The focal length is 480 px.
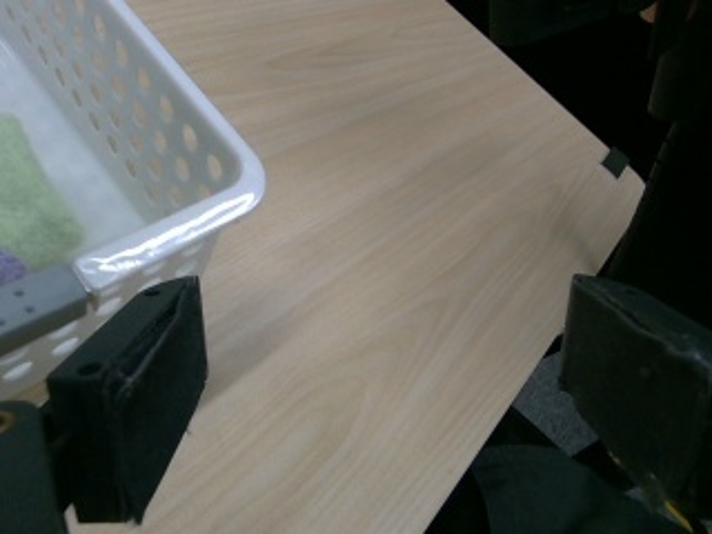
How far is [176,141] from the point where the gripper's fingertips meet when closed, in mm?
108

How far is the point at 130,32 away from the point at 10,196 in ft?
0.235

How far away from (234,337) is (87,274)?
3.97 inches

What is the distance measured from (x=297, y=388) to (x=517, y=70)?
1.345 feet

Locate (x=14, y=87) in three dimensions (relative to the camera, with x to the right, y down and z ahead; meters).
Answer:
(-0.166, -0.087, 0.230)

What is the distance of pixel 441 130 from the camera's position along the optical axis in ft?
1.196

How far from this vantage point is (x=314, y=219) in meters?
0.266

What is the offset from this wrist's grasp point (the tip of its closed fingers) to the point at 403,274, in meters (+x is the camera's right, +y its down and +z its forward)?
(0.019, -0.003, 0.157)

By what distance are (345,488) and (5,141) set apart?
183mm

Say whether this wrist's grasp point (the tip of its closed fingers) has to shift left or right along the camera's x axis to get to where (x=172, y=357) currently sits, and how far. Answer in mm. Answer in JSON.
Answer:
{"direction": "left", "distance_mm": 37}

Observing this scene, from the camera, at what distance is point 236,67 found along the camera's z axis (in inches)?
12.18

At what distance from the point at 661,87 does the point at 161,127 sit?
235 millimetres

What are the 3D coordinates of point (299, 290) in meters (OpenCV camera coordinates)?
(-0.028, 0.012, 0.237)

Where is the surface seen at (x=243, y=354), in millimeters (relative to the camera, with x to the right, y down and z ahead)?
(-49, 38, 208)

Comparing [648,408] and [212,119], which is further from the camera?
[212,119]

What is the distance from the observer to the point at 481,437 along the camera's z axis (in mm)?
235

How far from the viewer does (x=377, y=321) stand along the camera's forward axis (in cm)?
24.7

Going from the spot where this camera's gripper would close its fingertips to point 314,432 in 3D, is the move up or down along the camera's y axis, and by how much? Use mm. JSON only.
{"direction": "down", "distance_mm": 62}

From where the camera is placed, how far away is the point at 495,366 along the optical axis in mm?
262

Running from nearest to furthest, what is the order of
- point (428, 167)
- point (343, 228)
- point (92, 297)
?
1. point (92, 297)
2. point (343, 228)
3. point (428, 167)

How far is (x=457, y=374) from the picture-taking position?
249 mm

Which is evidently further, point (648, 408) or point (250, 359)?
point (250, 359)

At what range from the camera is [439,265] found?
0.286 m

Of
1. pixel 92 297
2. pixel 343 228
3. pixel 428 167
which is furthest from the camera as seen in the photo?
pixel 428 167

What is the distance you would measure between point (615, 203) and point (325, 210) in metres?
0.269

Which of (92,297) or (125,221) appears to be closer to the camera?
(92,297)

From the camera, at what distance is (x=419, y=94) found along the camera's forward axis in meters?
0.380
